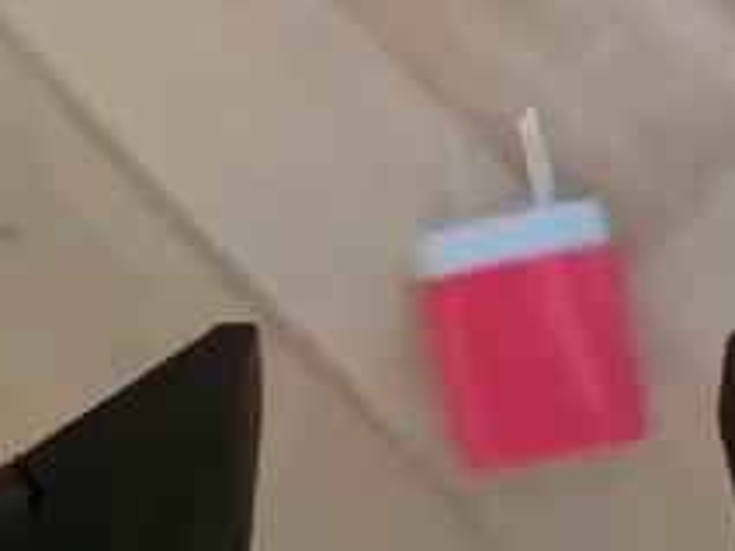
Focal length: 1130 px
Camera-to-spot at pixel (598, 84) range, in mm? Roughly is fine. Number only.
188
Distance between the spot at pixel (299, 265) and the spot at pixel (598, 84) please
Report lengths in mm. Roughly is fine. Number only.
59
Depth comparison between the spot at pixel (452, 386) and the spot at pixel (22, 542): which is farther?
spot at pixel (452, 386)
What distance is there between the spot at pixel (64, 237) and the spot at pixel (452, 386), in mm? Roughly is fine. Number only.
77
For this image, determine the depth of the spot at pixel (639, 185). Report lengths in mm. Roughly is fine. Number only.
186
